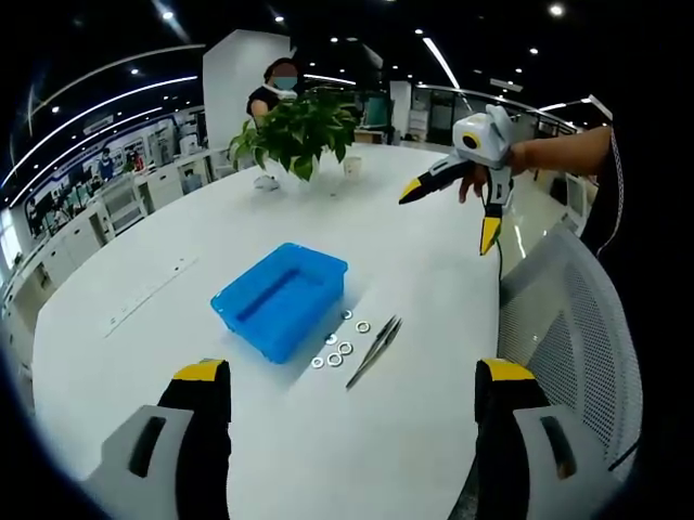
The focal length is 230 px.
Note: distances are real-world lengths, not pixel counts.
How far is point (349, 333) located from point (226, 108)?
4225mm

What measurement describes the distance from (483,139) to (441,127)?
6289mm

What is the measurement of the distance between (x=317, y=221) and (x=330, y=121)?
29.3 centimetres

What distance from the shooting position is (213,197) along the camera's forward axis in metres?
0.74

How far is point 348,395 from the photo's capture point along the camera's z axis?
220 millimetres

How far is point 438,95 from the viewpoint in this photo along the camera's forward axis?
4.54m

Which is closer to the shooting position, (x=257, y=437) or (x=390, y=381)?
(x=257, y=437)

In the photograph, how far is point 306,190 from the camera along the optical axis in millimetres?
737

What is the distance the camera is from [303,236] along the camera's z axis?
1.606 feet

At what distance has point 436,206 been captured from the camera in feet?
2.07

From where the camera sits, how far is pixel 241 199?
69.9 cm

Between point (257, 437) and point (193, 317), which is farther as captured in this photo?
point (193, 317)

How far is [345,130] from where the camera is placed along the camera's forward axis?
0.57 meters

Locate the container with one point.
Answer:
(271,334)

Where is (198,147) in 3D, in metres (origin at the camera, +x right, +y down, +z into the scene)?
(-2.354, -1.748, 2.645)

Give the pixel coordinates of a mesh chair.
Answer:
(575, 325)

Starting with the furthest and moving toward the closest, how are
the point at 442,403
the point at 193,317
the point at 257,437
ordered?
the point at 193,317
the point at 442,403
the point at 257,437

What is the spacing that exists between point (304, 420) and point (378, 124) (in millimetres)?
1904

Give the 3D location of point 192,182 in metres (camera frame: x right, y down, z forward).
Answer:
(-2.606, -1.287, 2.940)
